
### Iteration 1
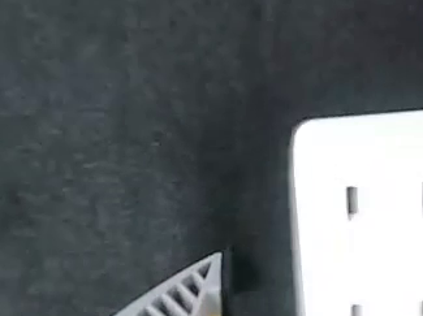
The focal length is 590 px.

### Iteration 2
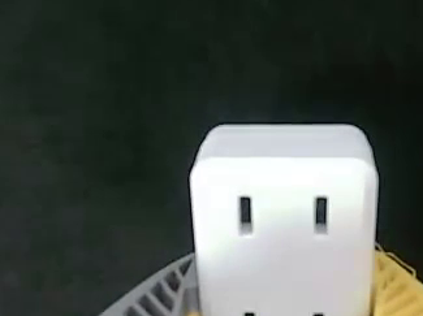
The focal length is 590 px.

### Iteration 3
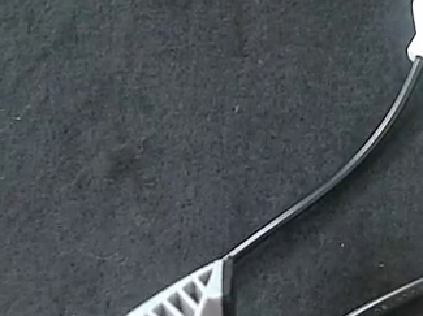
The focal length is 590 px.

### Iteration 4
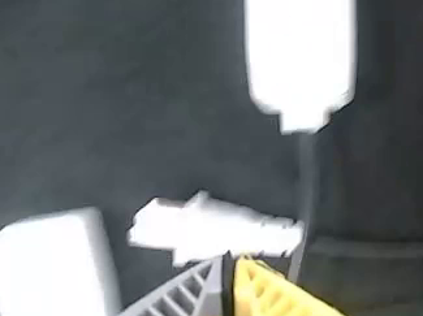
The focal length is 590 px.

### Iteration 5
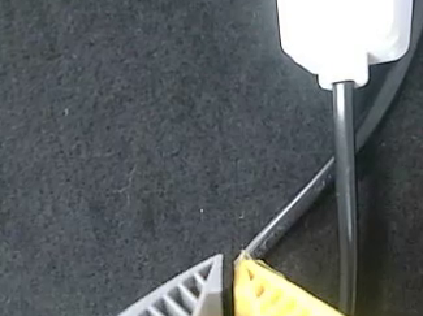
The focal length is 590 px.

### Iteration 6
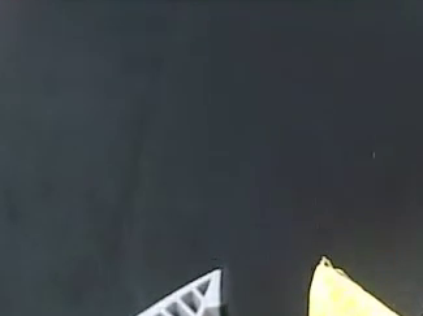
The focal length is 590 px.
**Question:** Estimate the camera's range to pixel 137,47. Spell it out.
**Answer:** Thirty-nine centimetres

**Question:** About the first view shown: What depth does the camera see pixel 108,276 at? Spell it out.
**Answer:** Twelve centimetres

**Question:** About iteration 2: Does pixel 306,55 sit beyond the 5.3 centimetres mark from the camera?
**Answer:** Yes

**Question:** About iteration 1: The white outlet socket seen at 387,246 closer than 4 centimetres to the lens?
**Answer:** No

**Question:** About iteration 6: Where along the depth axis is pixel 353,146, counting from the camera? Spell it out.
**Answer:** Thirty-two centimetres

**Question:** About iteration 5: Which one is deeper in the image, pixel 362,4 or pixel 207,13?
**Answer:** Pixel 207,13

